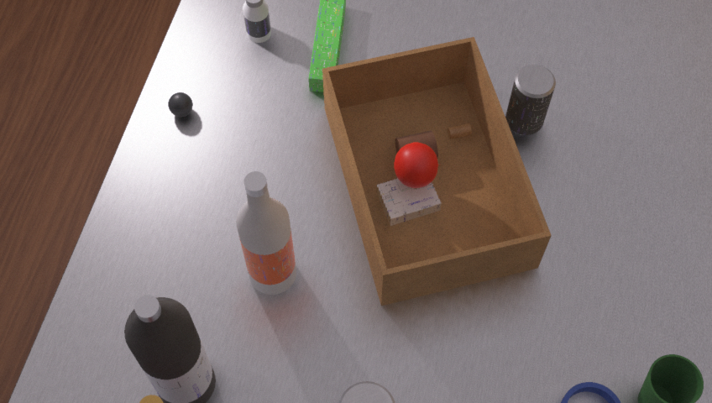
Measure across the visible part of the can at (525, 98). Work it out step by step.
True span ~ 6.4 cm
Edge pixels: (510, 95), (549, 104)
Span in the image = sqrt((549 - 510)**2 + (104 - 95)**2) = 40 px
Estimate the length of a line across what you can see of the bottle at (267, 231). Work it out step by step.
True span ~ 7.2 cm
Edge pixels: (239, 237), (290, 227)
Span in the image = sqrt((290 - 239)**2 + (237 - 227)**2) = 52 px
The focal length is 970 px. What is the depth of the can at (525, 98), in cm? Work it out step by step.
Distance = focal length * true span / span in the image = 970 * 6.4 / 40 = 155.2 cm
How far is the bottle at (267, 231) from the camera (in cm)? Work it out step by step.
Distance = focal length * true span / span in the image = 970 * 7.2 / 52 = 134.3 cm
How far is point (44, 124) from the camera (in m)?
2.457
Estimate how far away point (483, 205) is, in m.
1.594
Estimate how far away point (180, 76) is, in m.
1.718
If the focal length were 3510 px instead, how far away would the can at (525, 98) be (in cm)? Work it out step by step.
Distance = focal length * true span / span in the image = 3510 * 6.4 / 40 = 561.6 cm
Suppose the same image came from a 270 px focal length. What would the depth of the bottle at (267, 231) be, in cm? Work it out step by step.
Distance = focal length * true span / span in the image = 270 * 7.2 / 52 = 37.4 cm
